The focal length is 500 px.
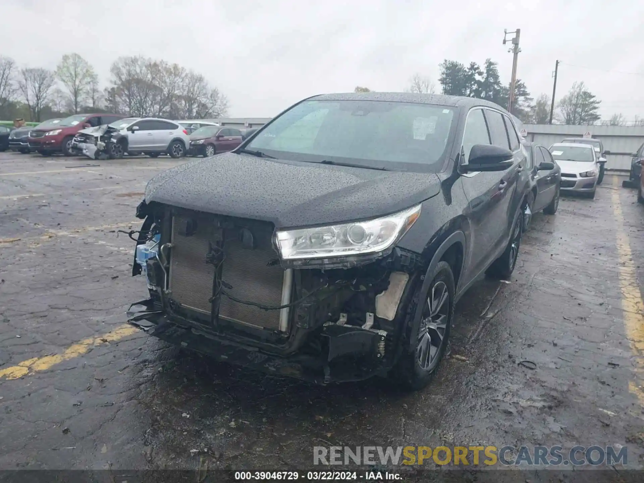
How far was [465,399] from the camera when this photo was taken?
3.23 meters

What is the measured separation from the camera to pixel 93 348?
366cm

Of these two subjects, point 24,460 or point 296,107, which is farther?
point 296,107

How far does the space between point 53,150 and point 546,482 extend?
770 inches

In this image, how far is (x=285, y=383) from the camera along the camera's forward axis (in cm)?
332

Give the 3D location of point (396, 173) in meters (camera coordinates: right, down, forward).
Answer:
(0.50, -0.45, 3.34)

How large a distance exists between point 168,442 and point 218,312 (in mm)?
742

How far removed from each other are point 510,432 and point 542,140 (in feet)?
119

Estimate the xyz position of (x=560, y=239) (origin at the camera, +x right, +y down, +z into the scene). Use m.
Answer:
(3.99, -0.03, 8.41)

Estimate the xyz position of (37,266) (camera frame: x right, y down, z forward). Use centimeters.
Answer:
(-309, 28, 547)

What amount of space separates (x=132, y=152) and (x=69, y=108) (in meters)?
66.1

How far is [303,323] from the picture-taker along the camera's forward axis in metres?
2.69

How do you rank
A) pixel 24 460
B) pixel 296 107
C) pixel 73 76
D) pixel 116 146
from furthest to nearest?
pixel 73 76 → pixel 116 146 → pixel 296 107 → pixel 24 460

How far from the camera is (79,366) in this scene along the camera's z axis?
134 inches

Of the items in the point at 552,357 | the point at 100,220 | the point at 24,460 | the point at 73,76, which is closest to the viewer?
the point at 24,460

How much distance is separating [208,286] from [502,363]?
2.28 m

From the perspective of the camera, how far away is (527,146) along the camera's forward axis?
6551mm

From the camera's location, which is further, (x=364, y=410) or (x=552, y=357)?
(x=552, y=357)

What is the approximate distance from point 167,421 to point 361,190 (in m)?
1.72

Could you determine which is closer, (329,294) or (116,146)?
(329,294)

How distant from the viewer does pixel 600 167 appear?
17750 mm

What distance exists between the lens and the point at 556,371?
369cm

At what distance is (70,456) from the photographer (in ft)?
8.25
